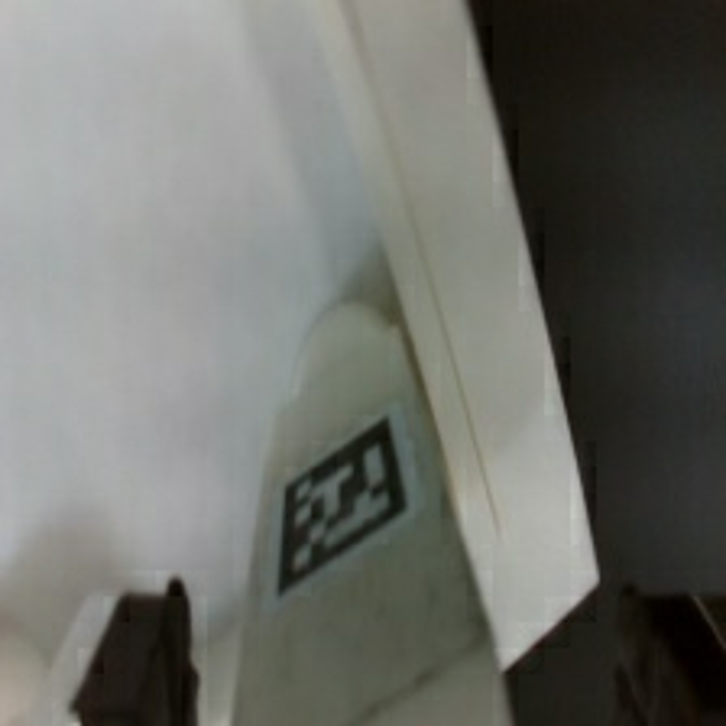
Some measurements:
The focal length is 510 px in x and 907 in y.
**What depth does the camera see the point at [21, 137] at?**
0.120 metres

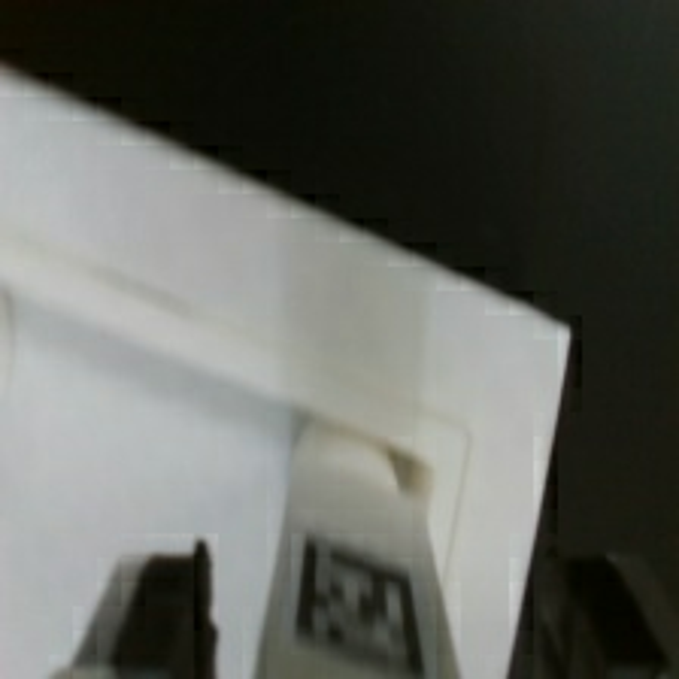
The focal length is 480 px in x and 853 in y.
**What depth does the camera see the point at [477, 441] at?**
0.124 metres

